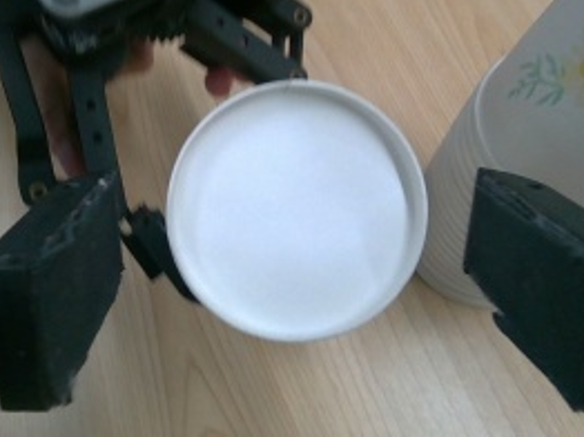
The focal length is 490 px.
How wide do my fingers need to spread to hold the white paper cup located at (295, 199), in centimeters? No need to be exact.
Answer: 8 cm
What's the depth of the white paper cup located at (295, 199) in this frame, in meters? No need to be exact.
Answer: 0.15 m
